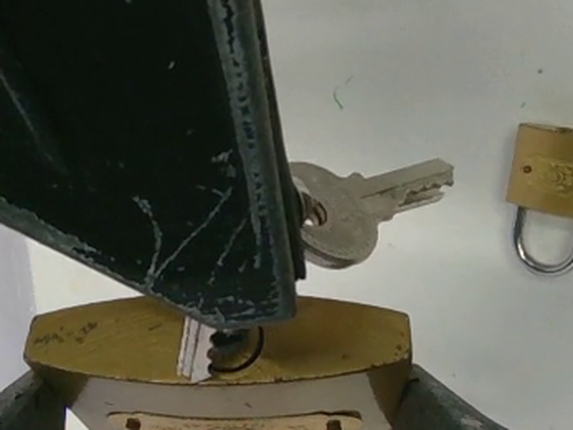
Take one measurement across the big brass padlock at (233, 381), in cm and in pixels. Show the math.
True size ≈ 6.3 cm
Edges: (45, 381), (405, 381)
Apparent size = 405 − 45 = 360 px
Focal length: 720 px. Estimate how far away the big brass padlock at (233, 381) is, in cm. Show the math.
Depth = focal length × true size / apparent size = 720 × 6.3 / 360 = 12.6 cm
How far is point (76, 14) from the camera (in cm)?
6.9
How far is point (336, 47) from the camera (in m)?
0.346
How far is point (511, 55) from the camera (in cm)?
28.0
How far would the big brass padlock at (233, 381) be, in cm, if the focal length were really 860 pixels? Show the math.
Depth = focal length × true size / apparent size = 860 × 6.3 / 360 = 15.1 cm
